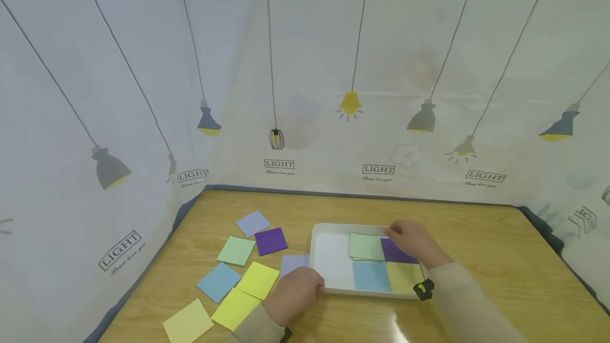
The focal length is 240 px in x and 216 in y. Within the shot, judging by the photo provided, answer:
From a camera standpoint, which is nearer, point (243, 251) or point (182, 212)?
point (243, 251)

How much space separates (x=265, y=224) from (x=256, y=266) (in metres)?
0.139

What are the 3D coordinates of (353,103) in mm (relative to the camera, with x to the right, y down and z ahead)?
(121, -189, 592)

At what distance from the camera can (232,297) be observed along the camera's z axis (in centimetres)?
52.0

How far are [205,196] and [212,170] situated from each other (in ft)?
0.459

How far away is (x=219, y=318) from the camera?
0.486 m

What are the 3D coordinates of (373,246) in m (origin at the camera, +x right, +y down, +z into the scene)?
(0.175, 0.212, 0.606)

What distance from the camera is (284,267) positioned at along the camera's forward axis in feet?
1.866

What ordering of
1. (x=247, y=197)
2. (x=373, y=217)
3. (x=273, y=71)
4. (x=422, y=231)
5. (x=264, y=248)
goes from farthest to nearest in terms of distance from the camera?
(x=247, y=197), (x=373, y=217), (x=264, y=248), (x=273, y=71), (x=422, y=231)

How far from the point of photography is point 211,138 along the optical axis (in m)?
0.650

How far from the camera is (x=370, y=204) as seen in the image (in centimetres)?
76.3

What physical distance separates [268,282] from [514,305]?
1.667 feet

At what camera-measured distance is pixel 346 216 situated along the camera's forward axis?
2.310ft

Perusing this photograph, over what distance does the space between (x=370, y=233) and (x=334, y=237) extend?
0.329 feet

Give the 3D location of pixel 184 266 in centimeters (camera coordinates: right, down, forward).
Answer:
(-29.3, 25.9, 58.8)

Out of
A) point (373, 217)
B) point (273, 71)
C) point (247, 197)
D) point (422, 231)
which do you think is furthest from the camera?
point (247, 197)

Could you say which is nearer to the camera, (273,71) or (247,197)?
(273,71)

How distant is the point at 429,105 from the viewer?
1.883 feet

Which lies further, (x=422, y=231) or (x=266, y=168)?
(x=266, y=168)

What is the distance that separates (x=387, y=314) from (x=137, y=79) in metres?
0.719

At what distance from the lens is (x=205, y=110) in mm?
590

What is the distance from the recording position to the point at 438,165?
0.672 m

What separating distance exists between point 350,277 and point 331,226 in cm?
13.7
